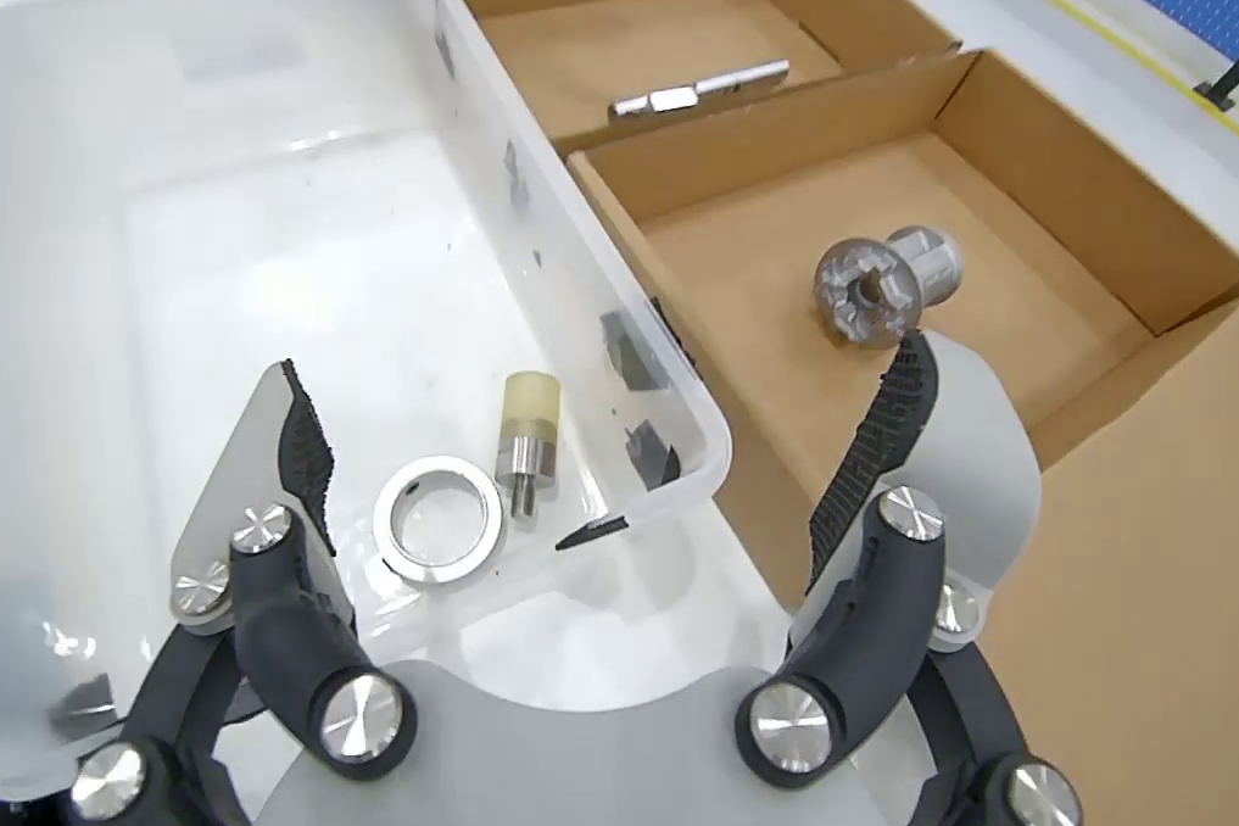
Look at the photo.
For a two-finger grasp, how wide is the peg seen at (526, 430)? Approximately 0.024 m.
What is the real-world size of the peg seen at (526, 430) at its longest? Approximately 0.062 m.
